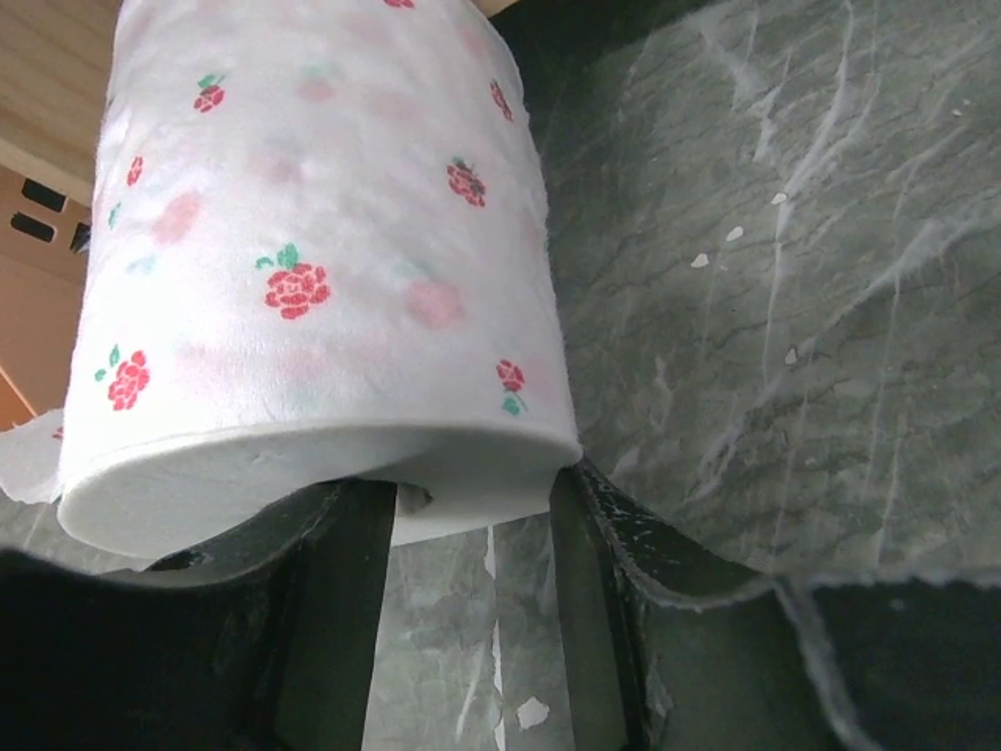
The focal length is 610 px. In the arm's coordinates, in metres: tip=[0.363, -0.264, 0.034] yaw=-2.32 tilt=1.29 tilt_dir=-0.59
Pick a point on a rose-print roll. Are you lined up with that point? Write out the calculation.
Rose-print roll: pixel (321, 304)
Going straight down, the gripper lands at: (503, 456)
Gap right in the image ~ 0.004 m
Gap up in the image ~ 0.007 m
Image right, in the arm's axes = (cos(yaw), sin(yaw)) = (cos(-2.32), sin(-2.32)) = (-0.681, -0.732)
Image up, in the arm's axes = (-sin(yaw), cos(yaw)) = (0.732, -0.681)
Move = gap right * image right + gap up * image up = 0.004 * (-0.681, -0.732) + 0.007 * (0.732, -0.681) = (0.002, -0.008) m
New position = tip + move = (0.363, -0.264) + (0.002, -0.008) = (0.365, -0.272) m
Length of the move = sqrt(0.002**2 + (-0.008)**2) = 0.008 m
Lined up (within 0.02 m)? 0.008 < 0.02, so yes
